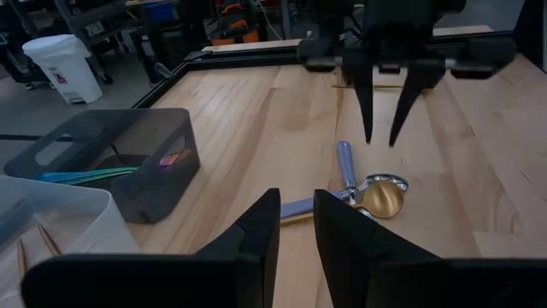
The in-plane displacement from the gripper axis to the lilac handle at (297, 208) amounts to 14 mm right and 106 mm down.
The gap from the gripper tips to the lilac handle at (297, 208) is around 207 mm.
